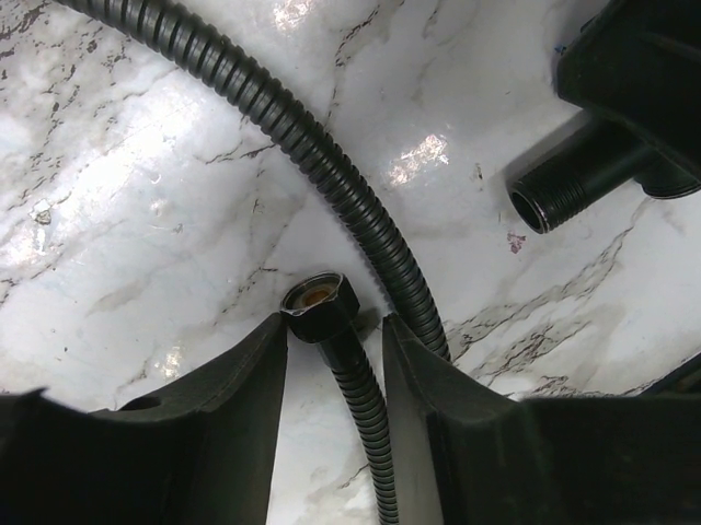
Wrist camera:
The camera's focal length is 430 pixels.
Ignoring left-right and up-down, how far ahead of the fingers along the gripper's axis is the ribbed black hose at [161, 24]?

3.5 cm from the fingertips.

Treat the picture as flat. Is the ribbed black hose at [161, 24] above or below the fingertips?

The ribbed black hose at [161, 24] appears above the fingertips in the picture.

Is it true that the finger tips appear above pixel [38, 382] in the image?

Yes.

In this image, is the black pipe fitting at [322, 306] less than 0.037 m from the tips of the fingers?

yes

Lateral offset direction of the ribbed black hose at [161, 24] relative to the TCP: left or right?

Going by the photo, left.

